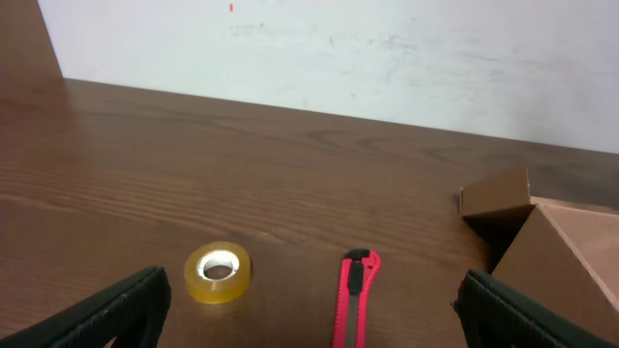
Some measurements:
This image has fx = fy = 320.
Estimate the camera's range to the tape roll. I need it in meters.
0.287
Give me the width of the tape roll, please. I need it in meters.
0.056
